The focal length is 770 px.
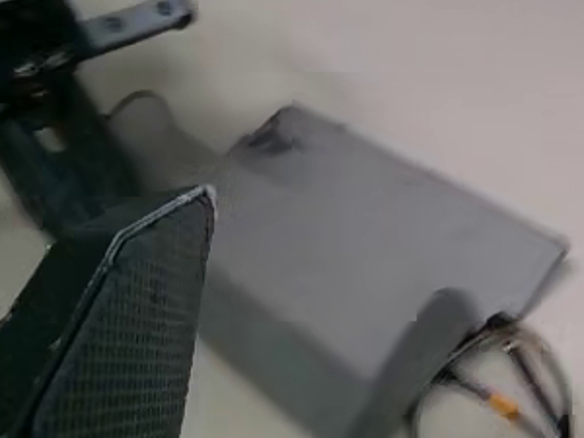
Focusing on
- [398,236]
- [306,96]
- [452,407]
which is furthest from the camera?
[306,96]

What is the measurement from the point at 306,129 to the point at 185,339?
0.872ft

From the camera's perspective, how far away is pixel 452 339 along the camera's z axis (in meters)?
0.26

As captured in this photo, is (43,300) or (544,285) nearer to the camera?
(43,300)

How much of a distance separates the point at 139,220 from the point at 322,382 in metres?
0.17

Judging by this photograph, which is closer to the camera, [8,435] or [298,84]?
[8,435]

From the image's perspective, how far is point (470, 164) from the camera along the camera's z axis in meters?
0.34

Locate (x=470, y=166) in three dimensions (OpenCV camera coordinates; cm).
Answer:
(7.9, -2.3, 33.4)

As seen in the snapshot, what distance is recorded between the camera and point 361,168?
33.4 centimetres

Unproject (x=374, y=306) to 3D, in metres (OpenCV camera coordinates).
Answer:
(0.029, 0.030, 0.269)

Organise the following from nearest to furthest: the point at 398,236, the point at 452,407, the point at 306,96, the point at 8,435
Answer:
the point at 8,435 → the point at 452,407 → the point at 398,236 → the point at 306,96

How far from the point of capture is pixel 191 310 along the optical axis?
0.314 ft

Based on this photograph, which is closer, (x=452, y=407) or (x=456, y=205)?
(x=452, y=407)

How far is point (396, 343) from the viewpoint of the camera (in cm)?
25.5

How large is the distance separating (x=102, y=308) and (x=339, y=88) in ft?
1.08

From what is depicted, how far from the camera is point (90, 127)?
26.8 cm

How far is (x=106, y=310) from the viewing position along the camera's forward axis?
0.07m

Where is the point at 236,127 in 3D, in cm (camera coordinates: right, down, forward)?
(-2.4, -4.2, 35.9)

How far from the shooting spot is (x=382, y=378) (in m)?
0.24

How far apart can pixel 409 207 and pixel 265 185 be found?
6.0cm

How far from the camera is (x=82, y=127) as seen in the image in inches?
10.51

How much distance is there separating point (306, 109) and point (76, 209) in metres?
0.14

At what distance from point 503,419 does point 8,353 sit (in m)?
0.19
